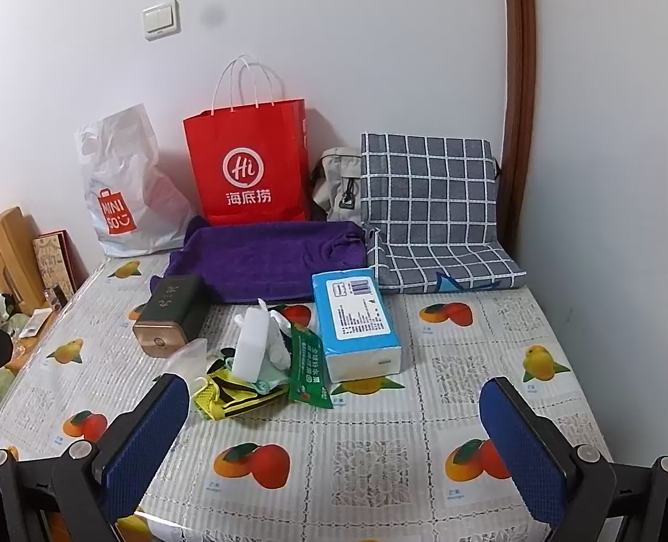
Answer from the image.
distance camera the spot at (243, 104)
Measure in centimeters. Round it. Number only.
Answer: 68
How far away does the spot at (360, 124) sit from the point where this was shot? Measure in centimeters. Round it. Number only.
Answer: 72
Compute the depth of the spot at (578, 198) in camera coordinates. Measure in centimeters. Round it. Number only.
Answer: 52
Find the distance between the spot at (362, 182) and the camera. Measure in centimeters. Round it. Number only.
Answer: 61
I'd like the distance from the camera to the spot at (40, 246). Measure in centimeters. Round it. Number only.
Answer: 81
